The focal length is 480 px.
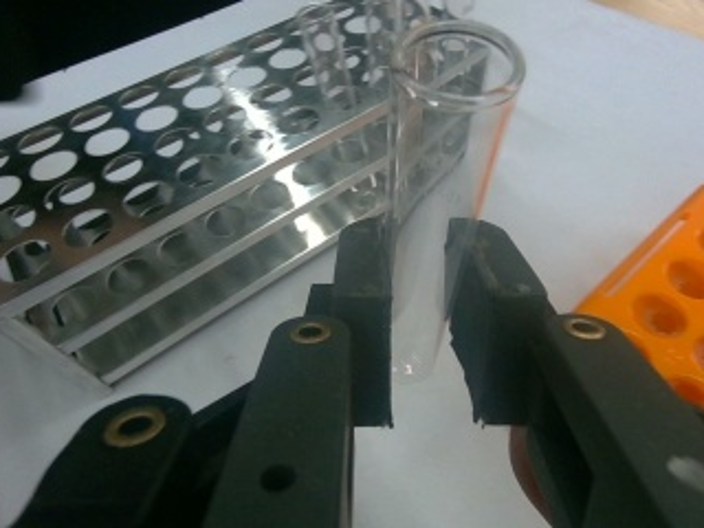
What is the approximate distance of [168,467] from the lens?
5.5cm

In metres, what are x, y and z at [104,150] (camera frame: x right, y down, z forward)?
(-0.105, -0.049, 0.211)

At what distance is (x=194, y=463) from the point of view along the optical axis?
0.062 m

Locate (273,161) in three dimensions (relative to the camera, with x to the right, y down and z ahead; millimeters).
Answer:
(-31, -41, 194)

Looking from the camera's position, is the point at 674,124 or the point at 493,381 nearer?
the point at 493,381

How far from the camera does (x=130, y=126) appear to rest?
8.59 inches

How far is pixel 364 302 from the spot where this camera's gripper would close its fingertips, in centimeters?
3.7

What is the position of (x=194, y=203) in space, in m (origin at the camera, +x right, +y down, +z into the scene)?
(-0.059, -0.023, 0.186)

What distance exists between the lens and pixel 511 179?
0.271m

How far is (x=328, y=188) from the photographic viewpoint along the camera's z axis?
0.737 ft

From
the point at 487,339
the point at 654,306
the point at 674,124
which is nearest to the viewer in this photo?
the point at 487,339

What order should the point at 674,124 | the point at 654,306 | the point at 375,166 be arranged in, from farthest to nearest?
the point at 674,124, the point at 375,166, the point at 654,306

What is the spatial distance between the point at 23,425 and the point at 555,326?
0.770 ft

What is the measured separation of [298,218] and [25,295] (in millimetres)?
115

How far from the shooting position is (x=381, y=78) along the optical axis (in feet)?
0.720

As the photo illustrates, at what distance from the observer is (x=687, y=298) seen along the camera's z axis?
0.518ft

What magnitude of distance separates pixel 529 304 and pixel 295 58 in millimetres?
202

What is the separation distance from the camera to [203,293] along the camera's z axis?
0.225 meters

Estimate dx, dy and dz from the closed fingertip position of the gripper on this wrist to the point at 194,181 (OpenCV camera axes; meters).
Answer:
(-0.078, -0.041, 0.081)

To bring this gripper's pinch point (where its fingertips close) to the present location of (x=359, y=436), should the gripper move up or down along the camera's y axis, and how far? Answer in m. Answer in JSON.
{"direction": "down", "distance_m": 0.062}

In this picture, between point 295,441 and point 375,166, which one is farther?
point 375,166

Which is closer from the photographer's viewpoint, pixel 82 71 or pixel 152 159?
pixel 152 159

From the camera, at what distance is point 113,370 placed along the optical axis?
21.4 centimetres

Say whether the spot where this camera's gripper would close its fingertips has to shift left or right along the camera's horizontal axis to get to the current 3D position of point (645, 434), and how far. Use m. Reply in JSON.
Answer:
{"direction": "right", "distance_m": 0.017}

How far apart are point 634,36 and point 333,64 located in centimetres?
26.1

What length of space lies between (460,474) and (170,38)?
0.412 meters

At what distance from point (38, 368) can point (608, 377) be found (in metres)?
0.253
